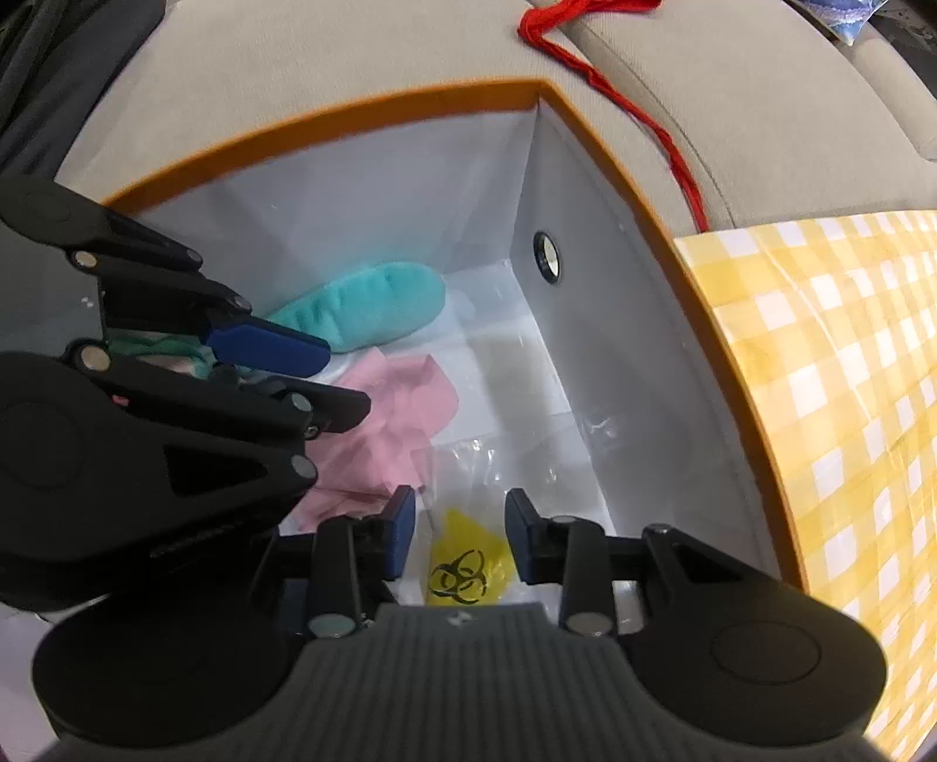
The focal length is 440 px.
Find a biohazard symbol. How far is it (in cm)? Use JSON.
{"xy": [460, 580], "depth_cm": 17.1}
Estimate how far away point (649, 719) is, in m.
0.038
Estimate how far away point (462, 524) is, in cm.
18.2
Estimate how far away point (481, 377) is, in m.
0.209
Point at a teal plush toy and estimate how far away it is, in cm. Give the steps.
Pixel: (375, 305)
Endpoints: (346, 276), (372, 345)
Size in the image = √((372 − 346)² + (345 − 276)²) = 74 px
True size ≈ 3.5 cm
Distance = focal length × true size / size in the image = 440 × 3.5 / 74 = 20.8 cm
